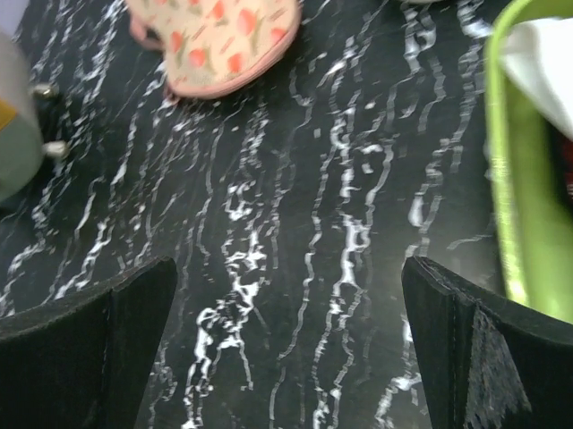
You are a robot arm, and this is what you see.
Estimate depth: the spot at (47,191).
around 0.553 m

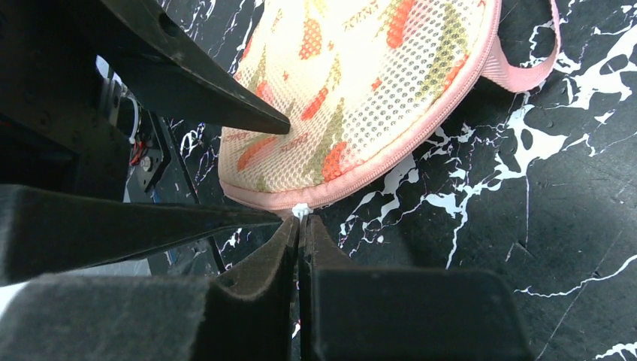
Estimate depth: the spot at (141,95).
around 0.146 m

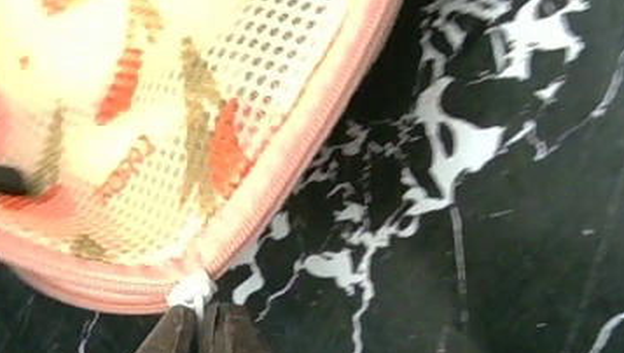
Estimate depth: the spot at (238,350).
around 0.110 m

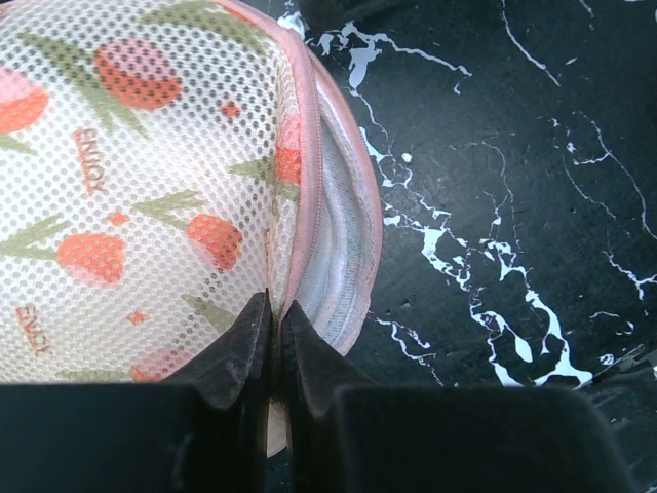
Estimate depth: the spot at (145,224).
around 0.143 m

